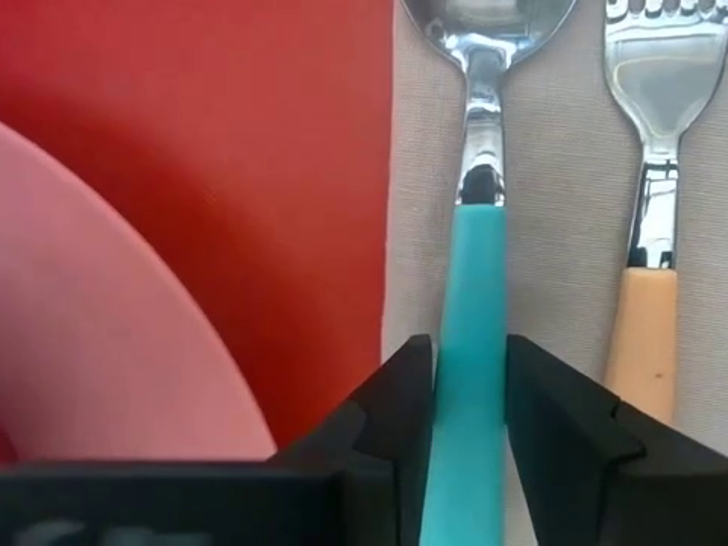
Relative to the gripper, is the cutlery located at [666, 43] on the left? no
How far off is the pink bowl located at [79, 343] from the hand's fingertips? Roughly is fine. 10 centimetres
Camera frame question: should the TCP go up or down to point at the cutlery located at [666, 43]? up
